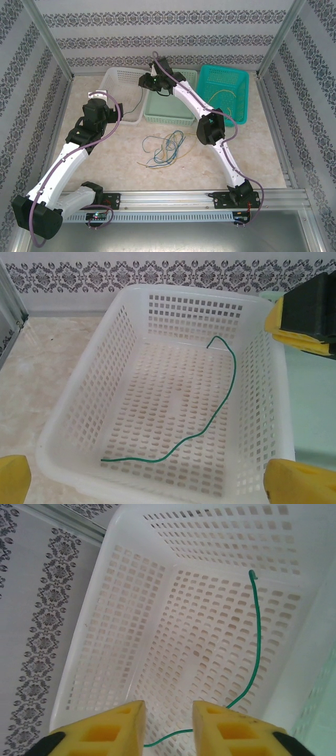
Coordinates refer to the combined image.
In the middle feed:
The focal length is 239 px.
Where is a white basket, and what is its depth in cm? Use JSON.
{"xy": [98, 392], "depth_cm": 35.0}
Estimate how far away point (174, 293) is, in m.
0.418
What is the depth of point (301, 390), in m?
0.400
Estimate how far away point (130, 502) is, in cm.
21.7
